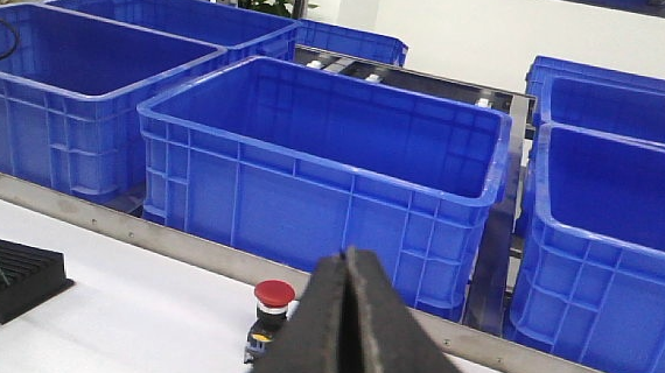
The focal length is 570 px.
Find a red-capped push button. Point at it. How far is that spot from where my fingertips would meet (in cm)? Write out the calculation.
Where the fingertips would meet: at (350, 298), depth ≈ 11.7 cm
Red-capped push button: at (273, 293), depth ≈ 54.3 cm
Ahead = object depth − fingertip depth = 54.3 − 11.7 = 42.6 cm
Right of the fingertips ≈ -6.2 cm
Down from the fingertips ≈ 11.2 cm
Straight-line distance = √(ahead² + right² + down²) = √(42.6² + (-6.2)² + 11.2²) = 44.5 cm
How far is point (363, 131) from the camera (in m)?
0.93
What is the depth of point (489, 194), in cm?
60.0
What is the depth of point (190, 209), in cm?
70.9
